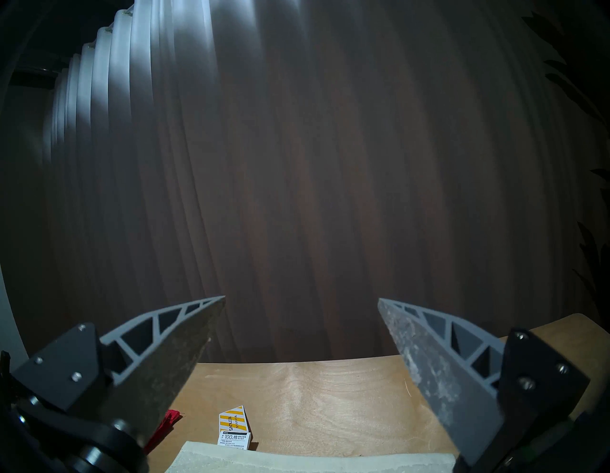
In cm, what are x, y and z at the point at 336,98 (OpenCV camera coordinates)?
(13.1, -51.8, 84.1)

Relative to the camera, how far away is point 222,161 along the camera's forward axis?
1.014 m

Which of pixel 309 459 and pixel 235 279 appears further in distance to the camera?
pixel 235 279

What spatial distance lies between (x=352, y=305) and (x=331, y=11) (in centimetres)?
121.2

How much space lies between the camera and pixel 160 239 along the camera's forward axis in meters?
1.143

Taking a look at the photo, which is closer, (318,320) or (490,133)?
(490,133)

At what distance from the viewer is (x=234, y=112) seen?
97.5 cm

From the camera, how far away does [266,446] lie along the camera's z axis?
0.814 ft

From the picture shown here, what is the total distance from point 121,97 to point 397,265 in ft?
5.655

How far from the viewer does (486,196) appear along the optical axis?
73.3 centimetres

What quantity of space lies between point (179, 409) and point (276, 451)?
200 mm

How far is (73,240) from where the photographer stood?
1.402 meters

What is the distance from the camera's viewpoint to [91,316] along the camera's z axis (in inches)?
56.50

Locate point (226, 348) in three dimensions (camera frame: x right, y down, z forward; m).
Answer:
(-0.372, 0.566, 1.107)

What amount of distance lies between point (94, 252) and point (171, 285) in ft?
2.359

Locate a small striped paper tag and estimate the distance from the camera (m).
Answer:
(235, 429), 0.271 m

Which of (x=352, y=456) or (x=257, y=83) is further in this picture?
(x=257, y=83)

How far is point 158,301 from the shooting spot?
47.22 inches
